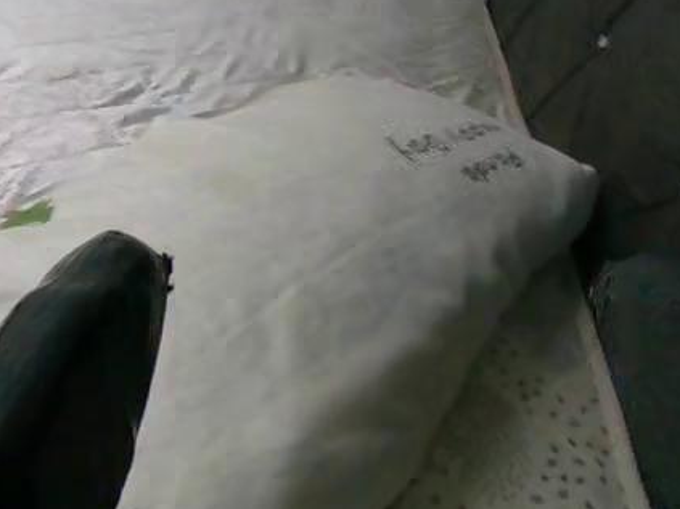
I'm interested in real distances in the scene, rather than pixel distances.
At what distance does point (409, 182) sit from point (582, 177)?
0.733ft

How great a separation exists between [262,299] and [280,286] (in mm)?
14

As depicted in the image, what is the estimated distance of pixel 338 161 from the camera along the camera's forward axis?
455 mm

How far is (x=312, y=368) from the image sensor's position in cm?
33.9

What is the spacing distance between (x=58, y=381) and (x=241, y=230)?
12.67 inches

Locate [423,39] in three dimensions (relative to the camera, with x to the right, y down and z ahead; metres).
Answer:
(0.139, -0.355, 1.074)

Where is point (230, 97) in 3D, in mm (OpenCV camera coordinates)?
(-139, -201, 833)

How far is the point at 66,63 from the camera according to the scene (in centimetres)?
83.3

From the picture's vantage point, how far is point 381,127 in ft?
1.666

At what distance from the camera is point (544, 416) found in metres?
0.512

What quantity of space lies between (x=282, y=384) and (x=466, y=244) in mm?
185

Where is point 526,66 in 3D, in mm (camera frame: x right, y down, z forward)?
(266, -268, 932)

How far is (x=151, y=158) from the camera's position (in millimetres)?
443

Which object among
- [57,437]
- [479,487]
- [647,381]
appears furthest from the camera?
[479,487]

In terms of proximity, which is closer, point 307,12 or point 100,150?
point 100,150

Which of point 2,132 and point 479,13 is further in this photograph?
point 479,13

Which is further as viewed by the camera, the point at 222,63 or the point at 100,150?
the point at 222,63

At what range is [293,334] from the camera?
34.7cm

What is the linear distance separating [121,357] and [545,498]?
441 millimetres

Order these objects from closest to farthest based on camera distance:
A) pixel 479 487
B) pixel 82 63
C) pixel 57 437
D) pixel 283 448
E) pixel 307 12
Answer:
pixel 57 437 → pixel 283 448 → pixel 479 487 → pixel 82 63 → pixel 307 12

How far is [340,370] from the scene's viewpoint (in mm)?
346

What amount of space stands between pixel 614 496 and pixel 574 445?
0.043 meters

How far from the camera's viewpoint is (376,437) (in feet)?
1.163
